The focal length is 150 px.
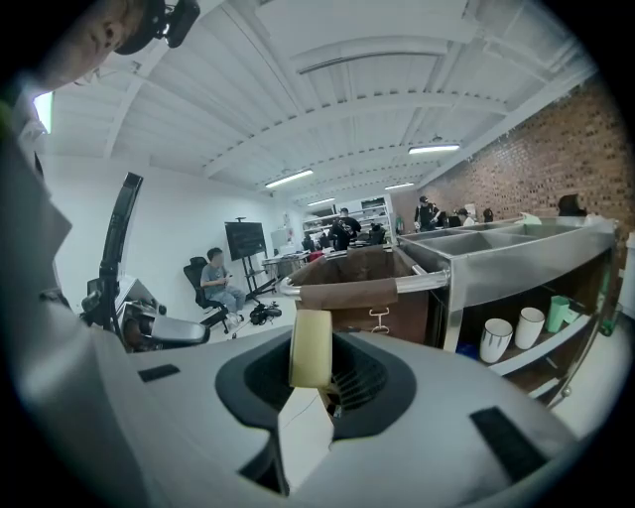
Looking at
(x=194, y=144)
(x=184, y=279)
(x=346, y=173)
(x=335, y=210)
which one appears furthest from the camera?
(x=335, y=210)

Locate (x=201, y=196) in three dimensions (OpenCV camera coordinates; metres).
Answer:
(-2.374, -1.085, 2.497)

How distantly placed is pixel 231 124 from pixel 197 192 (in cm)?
161.9

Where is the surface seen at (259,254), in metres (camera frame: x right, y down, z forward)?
(-1.550, 0.117, 3.774)

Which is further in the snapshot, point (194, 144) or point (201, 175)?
point (201, 175)

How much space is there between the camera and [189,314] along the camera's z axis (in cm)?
195.3

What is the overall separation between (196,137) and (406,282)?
2881 millimetres

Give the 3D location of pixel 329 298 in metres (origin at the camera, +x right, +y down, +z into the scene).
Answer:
(0.019, 0.078, 0.235)

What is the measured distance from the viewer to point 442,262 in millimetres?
196

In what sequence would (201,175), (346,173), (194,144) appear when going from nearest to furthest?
(194,144), (201,175), (346,173)

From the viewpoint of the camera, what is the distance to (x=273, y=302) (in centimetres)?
286.4

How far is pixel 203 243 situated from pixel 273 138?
2.269 m

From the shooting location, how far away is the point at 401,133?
2189 mm

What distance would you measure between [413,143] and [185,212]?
482.6 centimetres

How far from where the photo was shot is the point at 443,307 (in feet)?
0.626

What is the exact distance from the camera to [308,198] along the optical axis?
4.853 m

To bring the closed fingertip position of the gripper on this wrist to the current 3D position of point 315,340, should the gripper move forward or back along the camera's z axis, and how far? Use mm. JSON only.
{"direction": "back", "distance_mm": 24}

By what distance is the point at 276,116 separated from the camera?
1.615m

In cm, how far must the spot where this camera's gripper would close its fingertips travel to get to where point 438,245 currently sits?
41.3

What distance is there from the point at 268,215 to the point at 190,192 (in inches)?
90.56

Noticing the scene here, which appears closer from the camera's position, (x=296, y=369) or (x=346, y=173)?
(x=296, y=369)

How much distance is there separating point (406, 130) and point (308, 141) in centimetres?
185.5

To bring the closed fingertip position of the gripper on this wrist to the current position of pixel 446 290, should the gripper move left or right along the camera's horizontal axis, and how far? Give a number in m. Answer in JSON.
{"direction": "right", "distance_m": 0.201}

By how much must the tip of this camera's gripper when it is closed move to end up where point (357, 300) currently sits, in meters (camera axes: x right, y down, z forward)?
(0.068, 0.024, 0.112)

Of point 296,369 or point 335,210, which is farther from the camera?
point 335,210

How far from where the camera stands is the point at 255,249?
11.523ft

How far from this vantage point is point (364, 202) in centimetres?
452.4
